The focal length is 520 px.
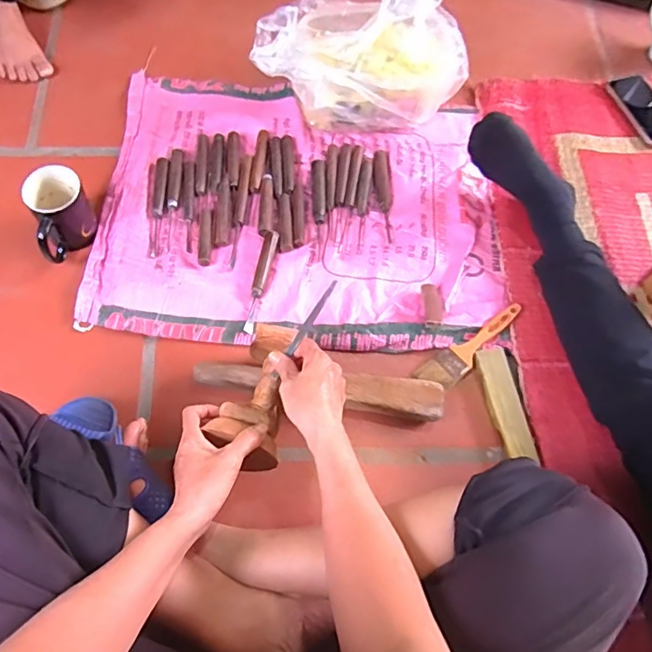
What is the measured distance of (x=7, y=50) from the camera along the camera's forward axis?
91.2 cm

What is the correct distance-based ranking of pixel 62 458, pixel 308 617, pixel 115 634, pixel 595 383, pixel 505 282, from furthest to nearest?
pixel 505 282 > pixel 595 383 > pixel 308 617 > pixel 62 458 > pixel 115 634

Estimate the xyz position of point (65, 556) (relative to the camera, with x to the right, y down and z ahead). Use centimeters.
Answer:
(-24.1, 21.4, 44.0)

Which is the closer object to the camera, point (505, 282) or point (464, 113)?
point (505, 282)

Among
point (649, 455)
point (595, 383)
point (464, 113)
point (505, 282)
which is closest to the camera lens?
point (649, 455)

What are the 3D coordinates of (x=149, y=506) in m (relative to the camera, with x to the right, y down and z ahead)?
(-0.202, 0.207, 0.560)

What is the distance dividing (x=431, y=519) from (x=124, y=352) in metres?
0.465

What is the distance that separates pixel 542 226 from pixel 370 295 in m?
0.261

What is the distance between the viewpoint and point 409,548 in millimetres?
492

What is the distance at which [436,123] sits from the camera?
960 millimetres

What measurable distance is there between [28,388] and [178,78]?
24.09 inches

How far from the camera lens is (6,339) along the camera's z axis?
2.295 ft

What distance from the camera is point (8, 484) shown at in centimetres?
43.0

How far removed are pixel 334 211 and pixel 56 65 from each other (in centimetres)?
58.8

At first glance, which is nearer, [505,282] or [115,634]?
[115,634]

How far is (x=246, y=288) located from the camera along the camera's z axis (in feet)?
2.544

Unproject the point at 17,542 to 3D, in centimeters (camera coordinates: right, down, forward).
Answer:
(-27.1, 19.1, 41.4)

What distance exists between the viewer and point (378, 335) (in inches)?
29.44

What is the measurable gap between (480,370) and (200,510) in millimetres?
433

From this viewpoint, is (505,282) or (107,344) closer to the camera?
(107,344)

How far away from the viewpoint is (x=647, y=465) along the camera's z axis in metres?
0.657

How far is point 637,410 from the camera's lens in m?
0.670

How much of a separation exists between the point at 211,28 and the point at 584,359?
34.39 inches
